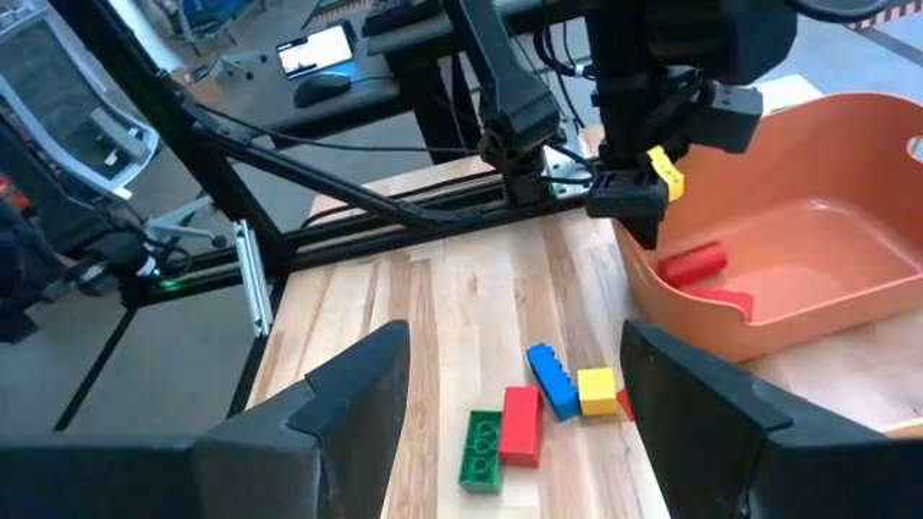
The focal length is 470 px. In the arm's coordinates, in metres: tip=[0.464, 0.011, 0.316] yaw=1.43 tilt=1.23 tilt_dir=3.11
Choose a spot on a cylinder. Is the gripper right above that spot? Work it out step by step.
Cylinder: at (692, 263)
Where the gripper would land: below the image
Gap right in the image ≈ 0.144 m
Gap up in the image ≈ 0.285 m
Image right, in the arm's axes = (cos(yaw), sin(yaw)) = (cos(1.43), sin(1.43)) = (0.140, 0.990)
Image up, in the arm's axes = (-sin(yaw), cos(yaw)) = (-0.990, 0.140)
Move = gap right × image right + gap up × image up = 0.144 × (0.140, 0.990) + 0.285 × (-0.990, 0.140) = (-0.262, 0.182) m
Target = tip + move = (0.464, 0.011) + (-0.262, 0.182) = (0.202, 0.193) m
Length of the move = √((-0.262)² + 0.182²) = 0.319 m
Lined up (within 0.02 m)? 0.319 ≥ 0.02, so no
